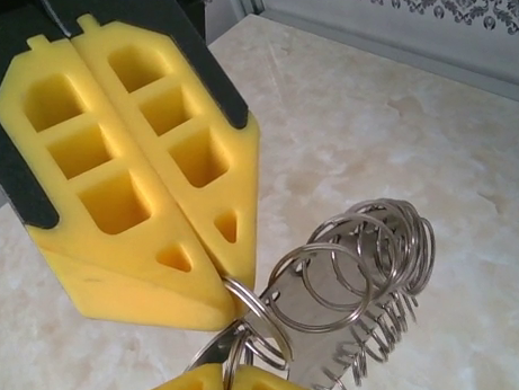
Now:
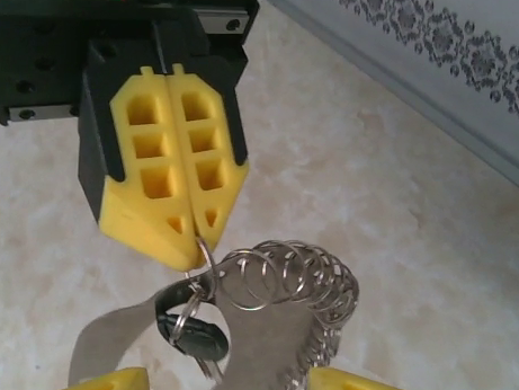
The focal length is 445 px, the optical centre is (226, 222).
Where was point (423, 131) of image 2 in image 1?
[471, 100]
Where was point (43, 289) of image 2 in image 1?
[82, 376]
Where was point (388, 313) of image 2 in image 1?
[490, 327]
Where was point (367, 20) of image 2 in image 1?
[372, 2]
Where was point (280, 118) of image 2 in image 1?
[302, 130]
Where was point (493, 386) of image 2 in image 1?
out of view
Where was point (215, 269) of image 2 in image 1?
moved
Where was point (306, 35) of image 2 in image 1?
[311, 38]
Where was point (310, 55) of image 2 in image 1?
[319, 57]
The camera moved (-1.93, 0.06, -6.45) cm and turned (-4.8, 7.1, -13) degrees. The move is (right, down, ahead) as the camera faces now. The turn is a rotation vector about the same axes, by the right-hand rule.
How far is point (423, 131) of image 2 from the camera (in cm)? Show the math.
In image 1: (471, 100)
Lens distortion: small
With the camera's turn undone = (471, 100) rotated by (4.8, -7.1, 13) degrees = (432, 119)
Shift in y = 119 − 131 = -12 px
Pixels from centre = 119 − 222 = -103 px
Depth = (focal length × move down − pixels from centre × move ahead) ÷ shift = (445 × 0.06 − (-103) × (-6.45)) ÷ (-12) = (26.7 − 664.35) ÷ (-12) = -637.65 ÷ (-12) = 53.1 cm
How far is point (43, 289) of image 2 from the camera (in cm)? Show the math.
In image 1: (82, 376)
Lens distortion: small
With the camera's turn undone = (82, 376) rotated by (4.8, -7.1, 13) degrees = (-6, 299)
Shift in x = -6 − 43 = -49 px
Pixels from centre = -6 − 226 = -232 px
Depth = (focal length × move right − pixels from centre × move ahead) ÷ shift = (445 × (-1.93) − (-232) × (-6.45)) ÷ (-49) = (-858.85 − 1496.4) ÷ (-49) = -2355.25 ÷ (-49) = 48.1 cm
